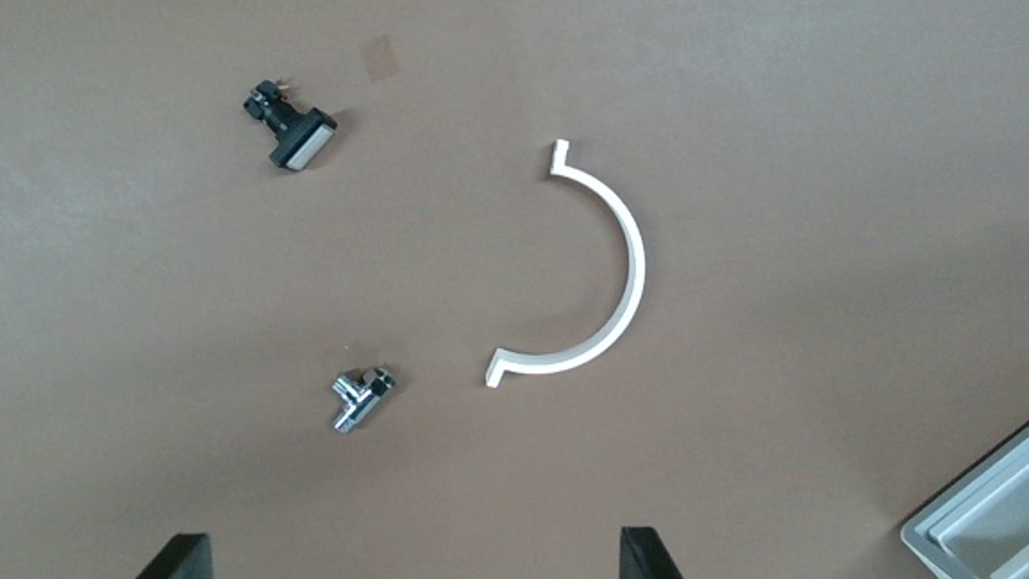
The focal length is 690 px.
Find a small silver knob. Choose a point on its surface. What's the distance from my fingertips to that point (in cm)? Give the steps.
Where the fingertips would meet: pixel (419, 546), depth ≈ 16.4 cm
Small silver knob: pixel (359, 397), depth ≈ 54.2 cm
Forward = object depth − fingertip depth = 54.2 − 16.4 = 37.8 cm
Right of the fingertips ≈ -7.0 cm
Down from the fingertips ≈ 2.6 cm
Straight-line distance = √(forward² + right² + down²) = √(37.8² + (-7.0)² + 2.6²) = 38.5 cm
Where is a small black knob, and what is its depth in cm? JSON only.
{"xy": [293, 133], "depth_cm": 50.8}
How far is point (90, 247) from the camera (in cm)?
54.5
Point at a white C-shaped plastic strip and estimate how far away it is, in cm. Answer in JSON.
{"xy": [635, 270], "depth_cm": 52.7}
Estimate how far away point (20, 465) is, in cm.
57.5
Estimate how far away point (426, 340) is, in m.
0.551
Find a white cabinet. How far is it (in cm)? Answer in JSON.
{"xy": [979, 535], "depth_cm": 53.8}
